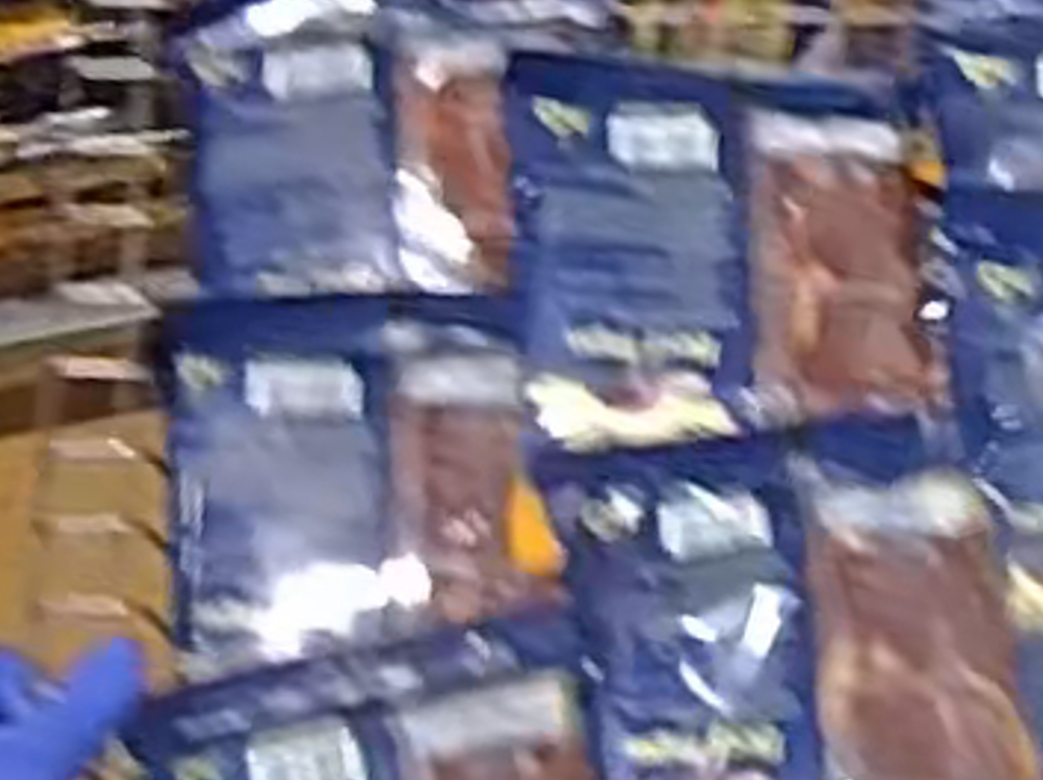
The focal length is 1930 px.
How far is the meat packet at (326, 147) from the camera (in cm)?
62.3
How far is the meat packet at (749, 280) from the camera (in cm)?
62.6
